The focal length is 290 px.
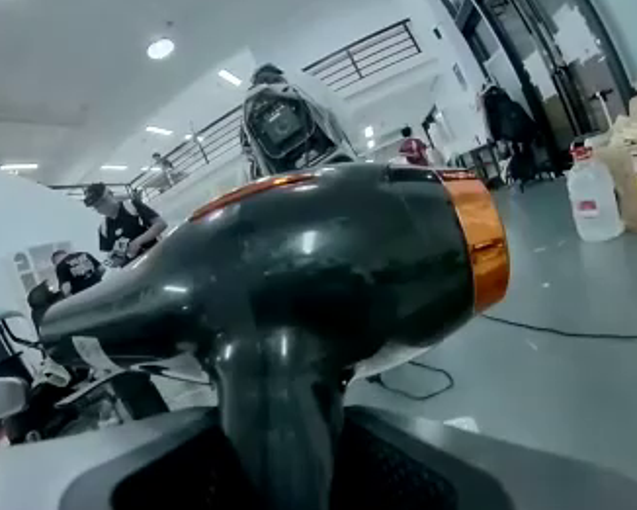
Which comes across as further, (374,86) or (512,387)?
(374,86)

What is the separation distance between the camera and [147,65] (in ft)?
18.05

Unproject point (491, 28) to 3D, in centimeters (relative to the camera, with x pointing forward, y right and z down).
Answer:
(318.6, 246.8, -312.6)

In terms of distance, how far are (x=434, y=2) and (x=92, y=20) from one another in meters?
6.18

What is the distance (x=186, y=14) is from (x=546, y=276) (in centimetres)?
725.2

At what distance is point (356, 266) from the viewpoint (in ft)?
0.32

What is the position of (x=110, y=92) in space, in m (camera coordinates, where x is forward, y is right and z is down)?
(5.625, -5.053, -4.070)

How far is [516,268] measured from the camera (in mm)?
1620

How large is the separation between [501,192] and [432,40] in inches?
127.47

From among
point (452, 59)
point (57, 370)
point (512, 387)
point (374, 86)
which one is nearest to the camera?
point (512, 387)

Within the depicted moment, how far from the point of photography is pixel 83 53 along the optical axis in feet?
13.47

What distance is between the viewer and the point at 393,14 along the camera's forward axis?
207.83 inches

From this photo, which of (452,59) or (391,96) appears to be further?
(391,96)

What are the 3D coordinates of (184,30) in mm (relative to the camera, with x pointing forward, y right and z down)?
(5072, -2826, -4974)

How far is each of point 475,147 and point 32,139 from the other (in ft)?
34.03

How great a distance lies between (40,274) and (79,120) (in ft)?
18.14

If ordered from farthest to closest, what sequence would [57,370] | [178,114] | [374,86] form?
[178,114], [374,86], [57,370]

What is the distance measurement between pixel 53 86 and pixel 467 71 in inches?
325.86

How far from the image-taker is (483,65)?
13.596ft

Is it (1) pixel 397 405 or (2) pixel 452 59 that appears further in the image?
(2) pixel 452 59

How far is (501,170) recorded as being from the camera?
4643 mm

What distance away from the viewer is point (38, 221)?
3.06m

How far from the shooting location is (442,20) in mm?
4141
